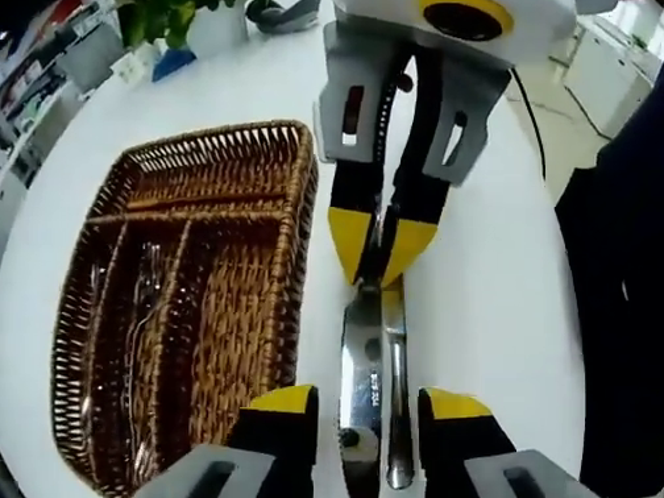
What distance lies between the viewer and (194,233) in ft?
0.64

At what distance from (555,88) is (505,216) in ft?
7.58

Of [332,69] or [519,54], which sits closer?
[519,54]

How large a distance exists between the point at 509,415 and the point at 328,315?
15.6cm

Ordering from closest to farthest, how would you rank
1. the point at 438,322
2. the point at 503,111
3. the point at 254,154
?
the point at 438,322 < the point at 254,154 < the point at 503,111

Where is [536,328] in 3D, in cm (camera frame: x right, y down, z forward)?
(16.1, 6.5, 17.2)

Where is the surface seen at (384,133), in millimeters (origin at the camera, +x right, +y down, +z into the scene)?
(22, -52, 116)

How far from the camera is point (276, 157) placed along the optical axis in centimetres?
25.8

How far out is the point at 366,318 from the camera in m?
0.12

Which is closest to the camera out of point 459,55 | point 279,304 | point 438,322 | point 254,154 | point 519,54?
point 519,54

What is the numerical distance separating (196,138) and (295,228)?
0.16 meters

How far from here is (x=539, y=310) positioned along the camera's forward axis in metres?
0.18

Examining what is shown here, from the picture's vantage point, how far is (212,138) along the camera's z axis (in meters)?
0.24

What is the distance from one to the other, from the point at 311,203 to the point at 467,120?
151 mm

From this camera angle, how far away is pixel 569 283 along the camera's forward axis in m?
0.18

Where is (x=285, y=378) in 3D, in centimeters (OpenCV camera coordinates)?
(-3.1, 8.0, 15.9)

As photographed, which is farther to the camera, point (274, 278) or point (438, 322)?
point (438, 322)

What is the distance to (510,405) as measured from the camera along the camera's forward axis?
0.15 meters

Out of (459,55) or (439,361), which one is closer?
(459,55)

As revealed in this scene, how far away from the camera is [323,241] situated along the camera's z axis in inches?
8.82

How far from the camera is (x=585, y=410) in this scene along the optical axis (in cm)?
13.0

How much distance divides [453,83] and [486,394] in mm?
195

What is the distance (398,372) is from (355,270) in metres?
0.08
